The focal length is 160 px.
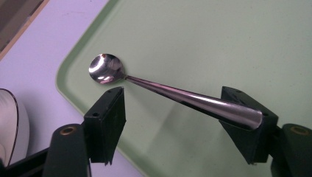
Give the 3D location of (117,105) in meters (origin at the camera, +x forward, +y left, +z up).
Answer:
(0.090, 0.022, -0.010)

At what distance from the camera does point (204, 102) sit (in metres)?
0.071

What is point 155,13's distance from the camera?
19.4cm

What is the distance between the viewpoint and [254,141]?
69 millimetres

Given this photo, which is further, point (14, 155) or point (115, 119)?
point (14, 155)

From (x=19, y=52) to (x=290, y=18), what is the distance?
0.405 meters

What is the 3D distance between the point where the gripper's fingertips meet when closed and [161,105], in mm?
35

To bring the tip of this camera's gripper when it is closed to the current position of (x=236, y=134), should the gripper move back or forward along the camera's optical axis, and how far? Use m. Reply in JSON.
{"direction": "back", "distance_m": 0.031}

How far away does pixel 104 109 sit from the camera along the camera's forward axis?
0.076 metres

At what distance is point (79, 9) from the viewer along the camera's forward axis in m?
0.270

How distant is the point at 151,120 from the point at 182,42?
3.33 inches

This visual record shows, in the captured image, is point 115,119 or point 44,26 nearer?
point 115,119

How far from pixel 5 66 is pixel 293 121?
428 mm

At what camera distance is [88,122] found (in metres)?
0.070

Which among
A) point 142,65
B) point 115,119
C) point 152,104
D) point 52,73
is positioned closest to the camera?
point 115,119

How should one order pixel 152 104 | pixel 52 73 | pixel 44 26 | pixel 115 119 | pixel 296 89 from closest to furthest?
pixel 115 119 → pixel 296 89 → pixel 152 104 → pixel 52 73 → pixel 44 26

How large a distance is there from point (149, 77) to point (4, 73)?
297 mm

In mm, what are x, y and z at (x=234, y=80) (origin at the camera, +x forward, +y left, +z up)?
(131, -64, 6)

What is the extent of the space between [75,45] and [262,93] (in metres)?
0.221

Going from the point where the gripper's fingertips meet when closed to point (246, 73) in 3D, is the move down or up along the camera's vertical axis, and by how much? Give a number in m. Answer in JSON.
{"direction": "up", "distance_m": 0.020}

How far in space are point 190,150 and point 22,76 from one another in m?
0.293

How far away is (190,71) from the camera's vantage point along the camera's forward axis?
0.487 ft

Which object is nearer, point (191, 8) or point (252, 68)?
point (252, 68)

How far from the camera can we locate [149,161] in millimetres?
133

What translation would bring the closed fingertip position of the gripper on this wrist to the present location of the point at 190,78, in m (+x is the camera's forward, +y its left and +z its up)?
(0.032, -0.022, 0.017)

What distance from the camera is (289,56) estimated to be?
12.2 cm

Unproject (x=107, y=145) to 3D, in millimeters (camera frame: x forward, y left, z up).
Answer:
(73, 23, -26)
